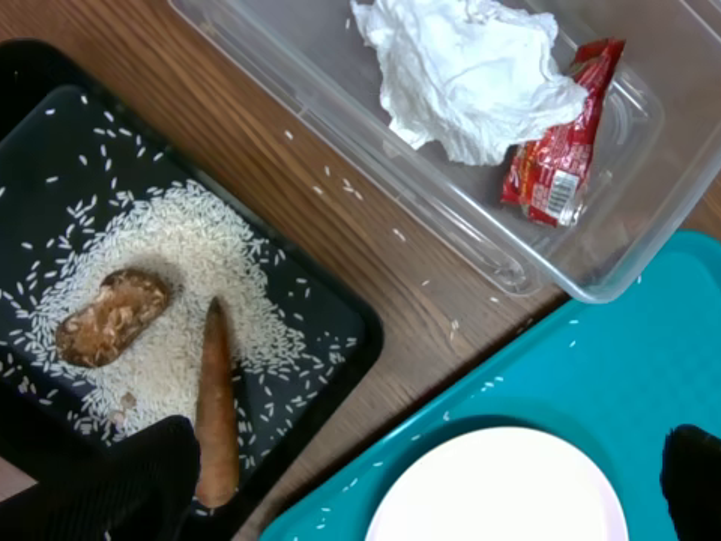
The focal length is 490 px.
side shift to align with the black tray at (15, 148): left: 25.2 cm
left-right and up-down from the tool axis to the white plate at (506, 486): right: 5.2 cm and down: 21.1 cm
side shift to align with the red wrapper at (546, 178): right: 7.7 cm
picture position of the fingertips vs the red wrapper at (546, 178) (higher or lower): lower
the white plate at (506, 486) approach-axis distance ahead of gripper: 16.9 cm
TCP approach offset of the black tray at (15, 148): 22.3 cm
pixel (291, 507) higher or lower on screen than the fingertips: lower
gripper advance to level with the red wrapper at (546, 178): 25.8 cm
